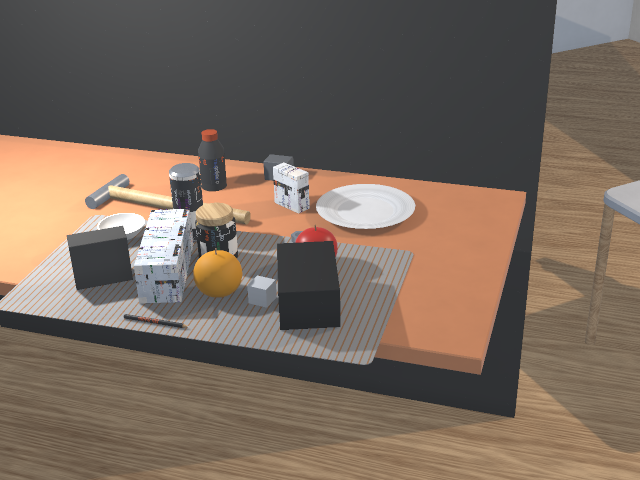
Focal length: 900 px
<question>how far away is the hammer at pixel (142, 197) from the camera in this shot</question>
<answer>1.72 m</answer>
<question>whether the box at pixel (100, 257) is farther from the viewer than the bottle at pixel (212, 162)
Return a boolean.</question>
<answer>False</answer>
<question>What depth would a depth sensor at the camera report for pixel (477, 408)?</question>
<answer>2.25 m</answer>
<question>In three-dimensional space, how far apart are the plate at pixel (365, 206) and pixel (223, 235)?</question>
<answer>0.33 m</answer>
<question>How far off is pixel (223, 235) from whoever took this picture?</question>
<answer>1.49 m</answer>
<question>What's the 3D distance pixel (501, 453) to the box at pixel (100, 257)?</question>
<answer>1.13 m</answer>
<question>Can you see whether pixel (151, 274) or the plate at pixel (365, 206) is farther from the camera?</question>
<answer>The plate at pixel (365, 206)</answer>
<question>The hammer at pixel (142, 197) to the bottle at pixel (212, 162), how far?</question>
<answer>0.15 m</answer>
